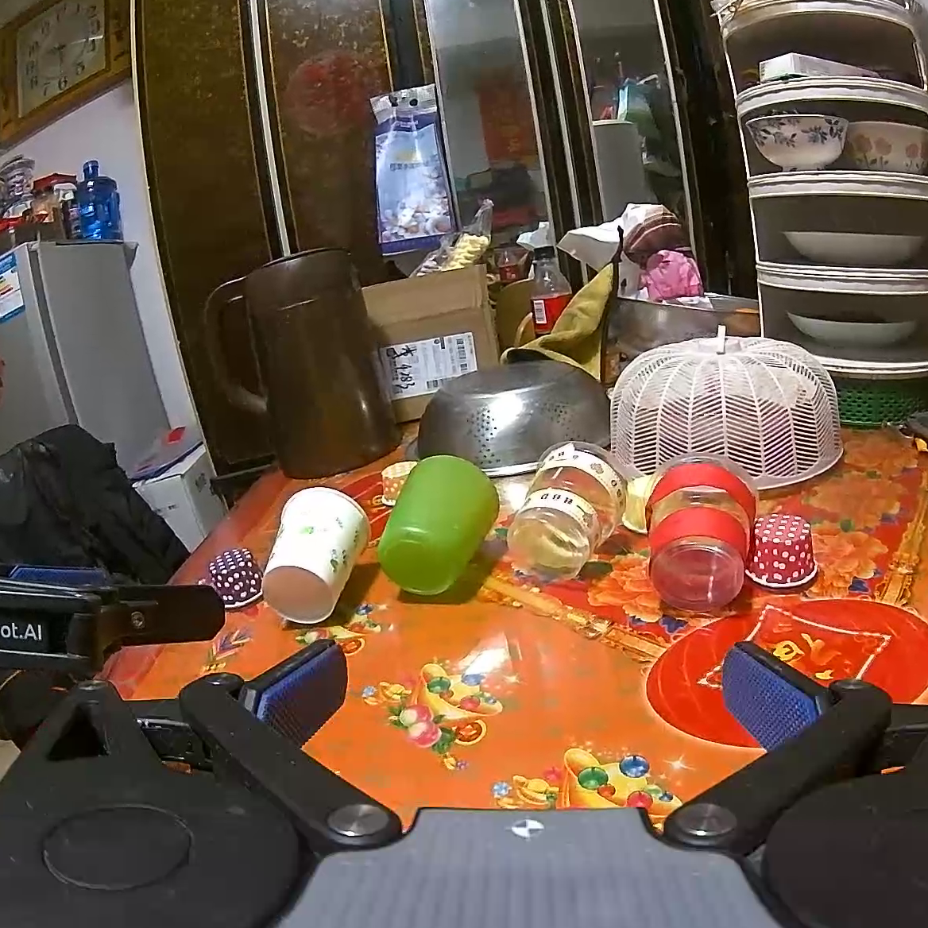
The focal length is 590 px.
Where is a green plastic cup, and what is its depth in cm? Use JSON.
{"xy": [438, 523], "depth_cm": 38.3}
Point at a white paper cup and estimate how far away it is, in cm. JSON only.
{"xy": [315, 552], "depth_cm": 37.3}
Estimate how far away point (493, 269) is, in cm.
80.2
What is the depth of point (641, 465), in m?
0.506
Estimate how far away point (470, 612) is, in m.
0.381
